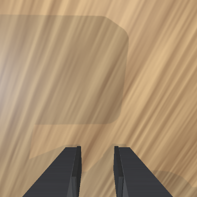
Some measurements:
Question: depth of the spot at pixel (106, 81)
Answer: Roughly 68 mm.

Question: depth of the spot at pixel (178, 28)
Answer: Roughly 63 mm.

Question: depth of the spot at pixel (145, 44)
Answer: Roughly 64 mm.

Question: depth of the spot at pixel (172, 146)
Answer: Roughly 78 mm.

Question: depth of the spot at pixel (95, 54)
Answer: Roughly 65 mm.

